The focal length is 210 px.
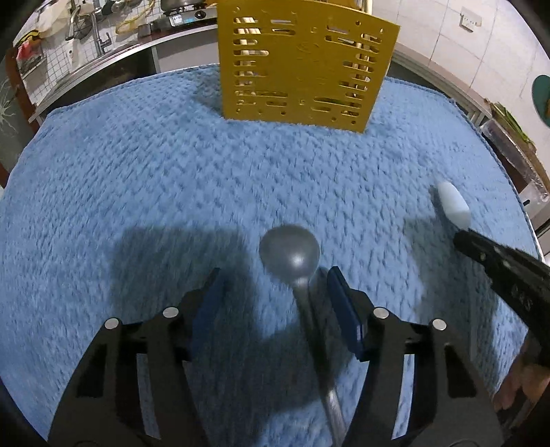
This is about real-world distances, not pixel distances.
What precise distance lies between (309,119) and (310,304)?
0.560ft

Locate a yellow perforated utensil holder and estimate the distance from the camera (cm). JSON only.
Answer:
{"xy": [305, 65], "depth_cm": 14.6}

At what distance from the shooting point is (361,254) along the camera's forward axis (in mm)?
134

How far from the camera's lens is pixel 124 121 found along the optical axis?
0.646 ft

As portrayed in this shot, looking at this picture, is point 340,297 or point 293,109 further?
point 293,109

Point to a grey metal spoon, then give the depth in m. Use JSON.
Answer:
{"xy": [290, 252], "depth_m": 0.122}

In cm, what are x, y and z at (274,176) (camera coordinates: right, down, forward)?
(0.0, -3.3, 16.2)

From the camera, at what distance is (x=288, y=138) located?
18.6 centimetres

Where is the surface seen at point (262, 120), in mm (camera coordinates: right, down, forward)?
(-13, -100, 199)

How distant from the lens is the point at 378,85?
154mm

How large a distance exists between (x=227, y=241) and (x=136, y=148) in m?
0.144

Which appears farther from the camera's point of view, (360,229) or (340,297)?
(360,229)

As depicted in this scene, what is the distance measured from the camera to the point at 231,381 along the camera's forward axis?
0.296 ft

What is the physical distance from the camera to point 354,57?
133mm

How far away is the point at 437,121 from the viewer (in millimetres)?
267

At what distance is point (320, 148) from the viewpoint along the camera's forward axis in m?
0.183

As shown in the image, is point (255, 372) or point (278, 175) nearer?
point (255, 372)

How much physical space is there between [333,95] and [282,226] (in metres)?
0.134

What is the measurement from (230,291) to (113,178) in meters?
0.150
